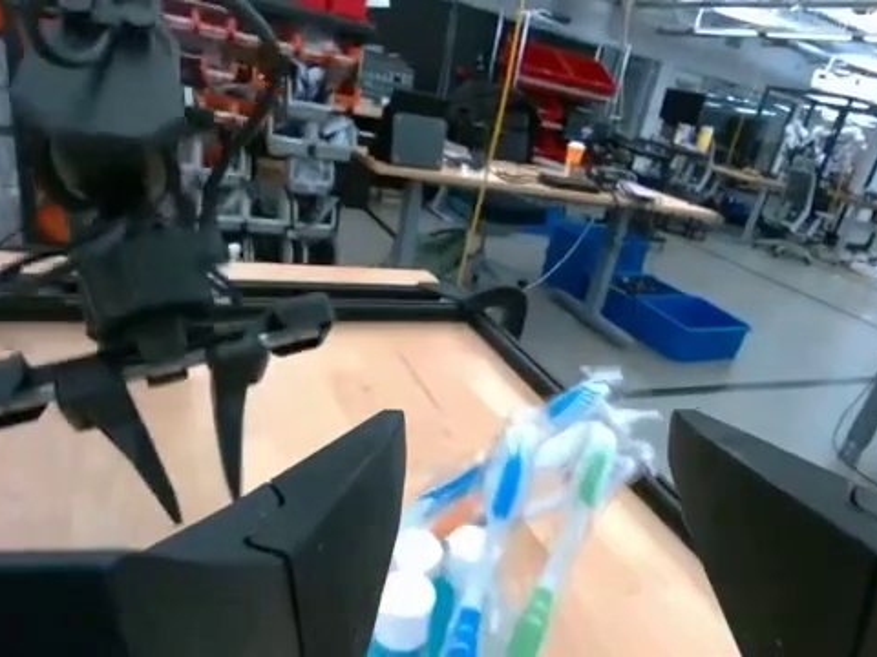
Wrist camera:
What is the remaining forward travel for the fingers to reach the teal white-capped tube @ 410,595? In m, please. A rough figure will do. The teal white-capped tube @ 410,595: 0.08 m.
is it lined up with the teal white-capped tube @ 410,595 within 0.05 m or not no
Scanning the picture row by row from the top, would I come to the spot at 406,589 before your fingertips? No.
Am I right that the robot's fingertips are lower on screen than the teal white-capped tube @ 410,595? No.
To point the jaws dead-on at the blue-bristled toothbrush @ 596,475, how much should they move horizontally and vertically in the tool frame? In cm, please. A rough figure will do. Shift 3 cm right and 7 cm down.
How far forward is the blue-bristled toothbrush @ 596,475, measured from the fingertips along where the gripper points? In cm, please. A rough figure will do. That'd be 9 cm.
